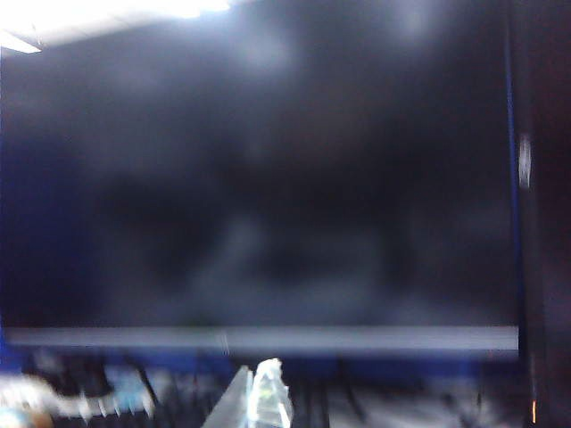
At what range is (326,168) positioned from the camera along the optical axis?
0.417 m

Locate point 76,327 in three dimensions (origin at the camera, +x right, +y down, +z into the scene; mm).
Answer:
(-271, 145, 515)

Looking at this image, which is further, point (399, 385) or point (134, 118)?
point (399, 385)

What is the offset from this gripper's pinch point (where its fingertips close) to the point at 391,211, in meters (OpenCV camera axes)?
(0.111, -0.038, 0.315)

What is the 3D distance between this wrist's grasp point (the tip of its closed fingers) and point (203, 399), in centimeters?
48.6

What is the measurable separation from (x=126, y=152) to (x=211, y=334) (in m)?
0.232

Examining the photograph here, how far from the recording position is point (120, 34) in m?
0.447

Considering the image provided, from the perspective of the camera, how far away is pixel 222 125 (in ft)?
1.426

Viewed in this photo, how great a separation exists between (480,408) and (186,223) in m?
0.433

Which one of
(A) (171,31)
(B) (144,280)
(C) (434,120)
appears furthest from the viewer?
(B) (144,280)

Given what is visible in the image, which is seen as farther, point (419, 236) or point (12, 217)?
point (12, 217)

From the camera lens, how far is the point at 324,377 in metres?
0.595

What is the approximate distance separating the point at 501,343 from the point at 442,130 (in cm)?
22.0

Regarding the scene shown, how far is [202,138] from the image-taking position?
442 mm

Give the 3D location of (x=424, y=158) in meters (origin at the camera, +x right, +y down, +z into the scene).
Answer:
(0.130, -0.053, 0.395)

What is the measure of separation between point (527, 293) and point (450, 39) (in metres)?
0.250

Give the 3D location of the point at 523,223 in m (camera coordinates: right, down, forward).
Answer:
(0.216, 0.010, 0.380)

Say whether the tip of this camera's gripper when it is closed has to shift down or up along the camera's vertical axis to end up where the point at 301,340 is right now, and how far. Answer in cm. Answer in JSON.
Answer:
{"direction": "down", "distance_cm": 10.3}

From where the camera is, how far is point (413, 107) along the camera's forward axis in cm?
38.9

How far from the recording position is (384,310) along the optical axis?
428 millimetres

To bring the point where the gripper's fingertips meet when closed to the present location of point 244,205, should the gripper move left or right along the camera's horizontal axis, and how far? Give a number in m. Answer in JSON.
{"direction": "left", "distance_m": 0.041}

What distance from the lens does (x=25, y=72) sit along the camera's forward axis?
47.9cm

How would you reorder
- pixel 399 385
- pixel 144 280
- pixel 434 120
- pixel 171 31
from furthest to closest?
1. pixel 399 385
2. pixel 144 280
3. pixel 171 31
4. pixel 434 120

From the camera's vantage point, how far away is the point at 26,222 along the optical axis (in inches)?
20.03

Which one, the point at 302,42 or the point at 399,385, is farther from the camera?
the point at 399,385

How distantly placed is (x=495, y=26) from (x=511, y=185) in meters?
0.144

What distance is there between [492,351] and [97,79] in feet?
1.682
